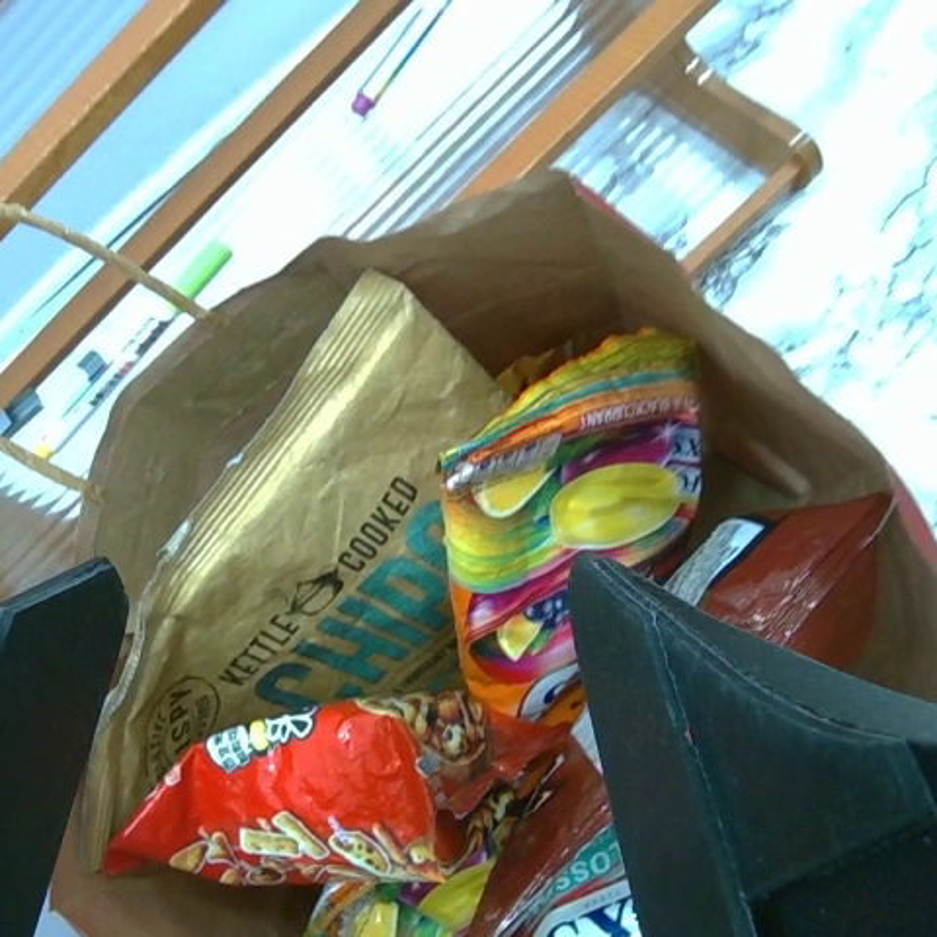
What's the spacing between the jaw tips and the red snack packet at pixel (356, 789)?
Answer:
10.5 centimetres.
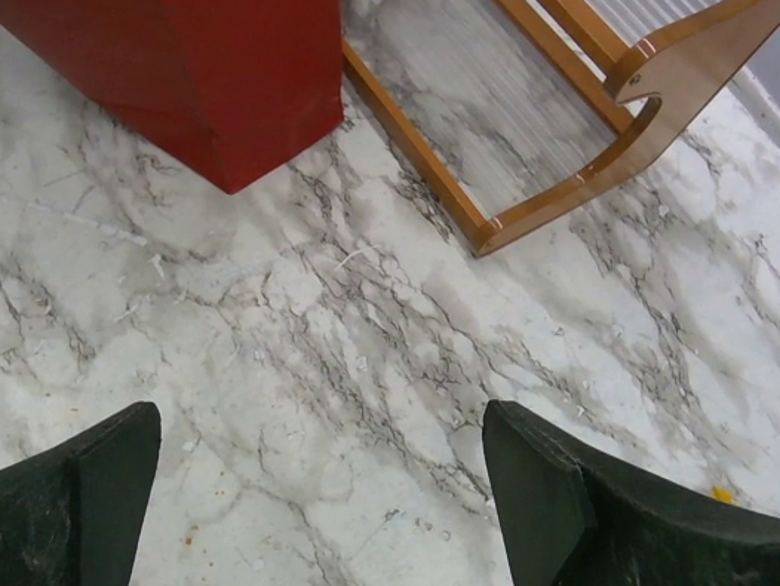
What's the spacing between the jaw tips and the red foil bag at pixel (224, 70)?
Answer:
27.6 centimetres.
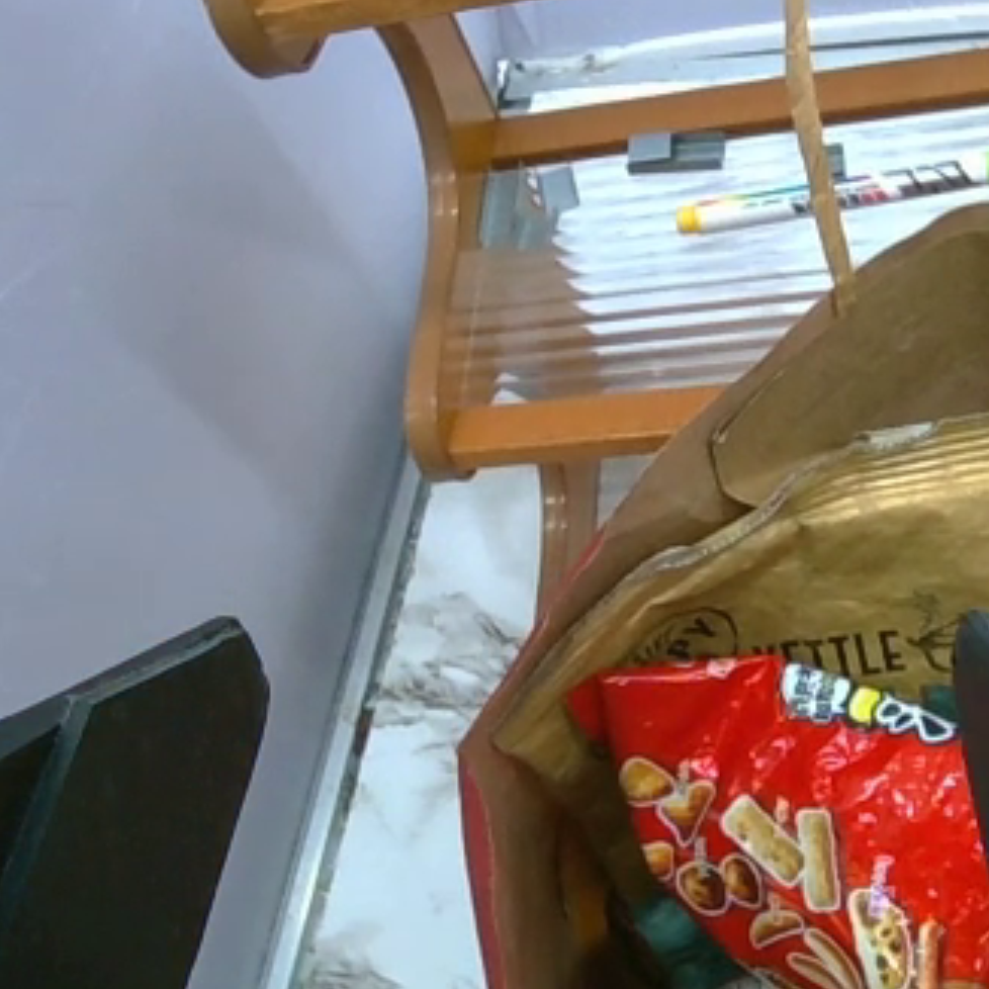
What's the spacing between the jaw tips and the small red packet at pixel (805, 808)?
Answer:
10.8 centimetres.
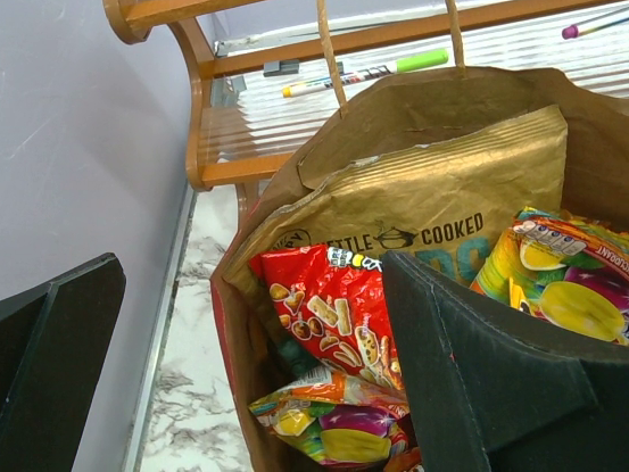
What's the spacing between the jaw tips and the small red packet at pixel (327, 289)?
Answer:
11.2 centimetres.
